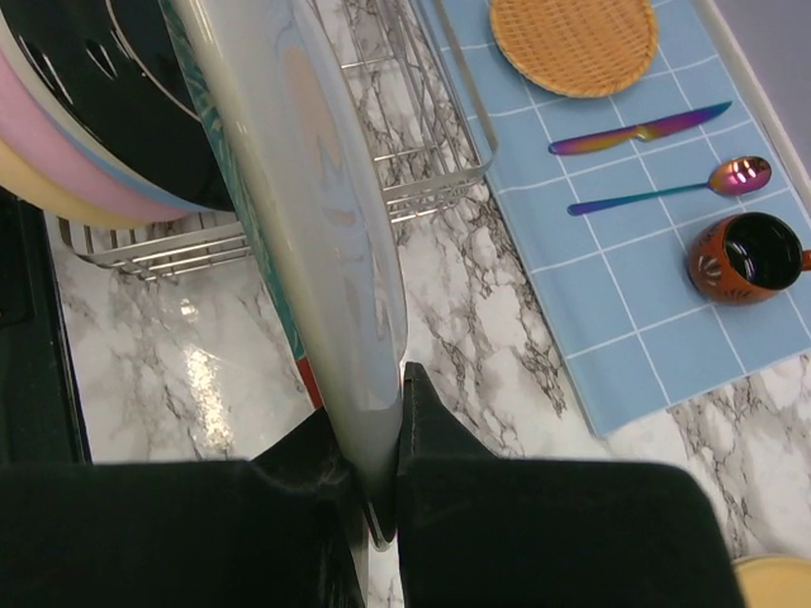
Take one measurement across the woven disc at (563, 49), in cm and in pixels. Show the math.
Physical size ≈ 16.7 cm
Endpoints: (499, 49), (657, 49)
Size in pixels = 657 − 499 = 158 px
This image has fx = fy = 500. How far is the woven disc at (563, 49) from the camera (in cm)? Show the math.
Depth = focal length × physical size / size in pixels = 500 × 16.7 / 158 = 52.8 cm
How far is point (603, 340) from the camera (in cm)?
45.2
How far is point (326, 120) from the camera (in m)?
0.069
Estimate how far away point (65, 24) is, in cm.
28.2
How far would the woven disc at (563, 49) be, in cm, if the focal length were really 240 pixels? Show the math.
Depth = focal length × physical size / size in pixels = 240 × 16.7 / 158 = 25.4 cm
